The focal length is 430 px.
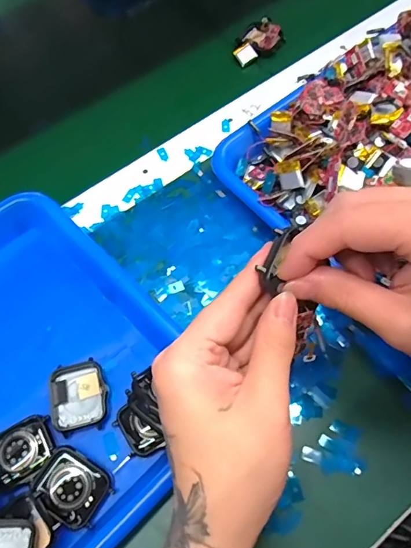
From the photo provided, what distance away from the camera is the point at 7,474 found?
27.9cm

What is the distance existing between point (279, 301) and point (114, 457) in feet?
0.530

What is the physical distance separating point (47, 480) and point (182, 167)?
26.9 cm

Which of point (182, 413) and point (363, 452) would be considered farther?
point (363, 452)

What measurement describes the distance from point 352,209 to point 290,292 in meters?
0.050

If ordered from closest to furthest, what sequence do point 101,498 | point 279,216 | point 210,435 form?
1. point 210,435
2. point 101,498
3. point 279,216

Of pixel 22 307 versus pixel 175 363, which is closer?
pixel 175 363

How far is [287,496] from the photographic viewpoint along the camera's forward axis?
276mm

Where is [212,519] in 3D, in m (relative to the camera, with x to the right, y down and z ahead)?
(0.003, 0.105, 0.184)

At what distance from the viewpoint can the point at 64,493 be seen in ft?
0.867

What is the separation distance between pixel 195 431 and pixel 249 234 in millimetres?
202

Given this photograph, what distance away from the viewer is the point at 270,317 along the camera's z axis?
214 mm

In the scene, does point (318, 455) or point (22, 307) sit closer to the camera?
point (318, 455)

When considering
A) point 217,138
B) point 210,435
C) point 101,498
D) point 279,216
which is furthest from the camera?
point 217,138

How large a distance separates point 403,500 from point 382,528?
22mm

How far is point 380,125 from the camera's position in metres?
0.335

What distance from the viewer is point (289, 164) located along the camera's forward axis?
1.090 ft

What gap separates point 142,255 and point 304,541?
0.229m

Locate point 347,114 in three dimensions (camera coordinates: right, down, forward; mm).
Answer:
(109, -123, 332)

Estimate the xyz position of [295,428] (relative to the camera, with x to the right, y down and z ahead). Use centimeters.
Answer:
(6.2, 10.6, 29.4)

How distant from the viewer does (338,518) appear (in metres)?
0.269

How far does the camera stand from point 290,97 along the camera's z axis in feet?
1.216

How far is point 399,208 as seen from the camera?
0.599 ft
